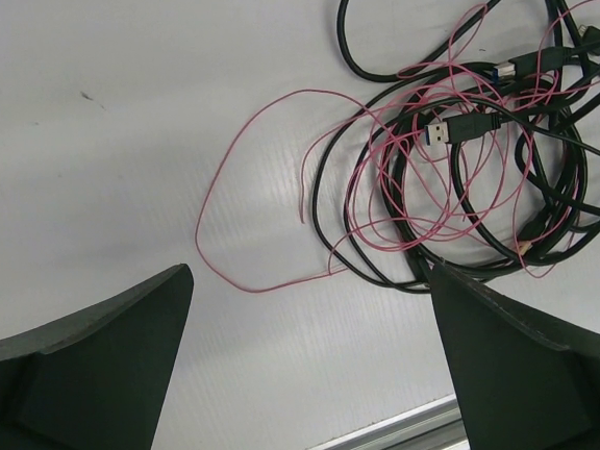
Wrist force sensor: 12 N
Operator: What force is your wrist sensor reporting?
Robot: My wrist force sensor is reporting 12 N.
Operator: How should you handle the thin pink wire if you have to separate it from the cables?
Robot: I should grip it lightly and work it free slowly, without yanking, because it is thin and tangled and could snap or kink.
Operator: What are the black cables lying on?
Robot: A pale, flat surface
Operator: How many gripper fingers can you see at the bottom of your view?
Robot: I can see two gripper fingers.
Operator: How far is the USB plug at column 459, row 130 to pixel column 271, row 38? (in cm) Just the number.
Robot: 13.3
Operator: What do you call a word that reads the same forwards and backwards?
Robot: A palindrome
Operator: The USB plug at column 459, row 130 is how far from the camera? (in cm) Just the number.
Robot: 24.0
